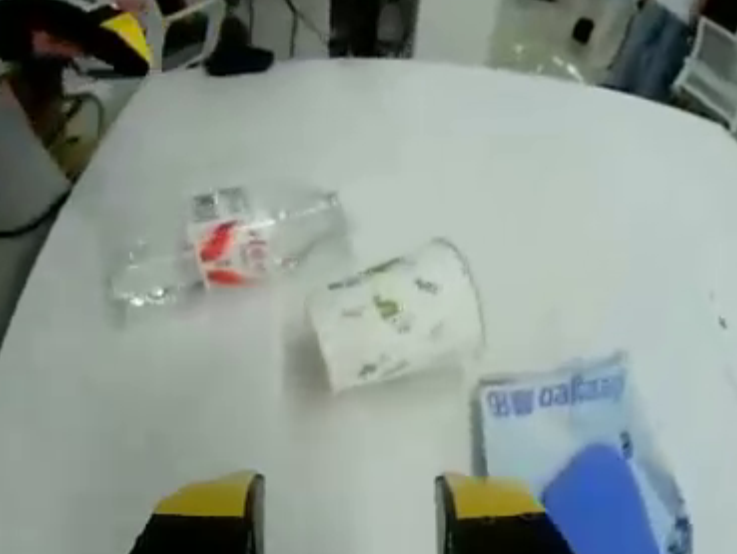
Give me a length estimate for the paper cup. I need it in millimeters.
It's about 79 millimeters long.
How far should the jaws open to grab the paper cup? I need it in millimeters.
Around 55 millimeters, I'd say.
So how far away from us is the desk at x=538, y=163 in this picture? I need it in millimeters.
Close to 400 millimeters.
Identify the one closer to the camera: the bottle or the paper cup.
Looks like the paper cup.
Find the depth of the flat blue packet. I need it in millimeters.
Looks like 185 millimeters.
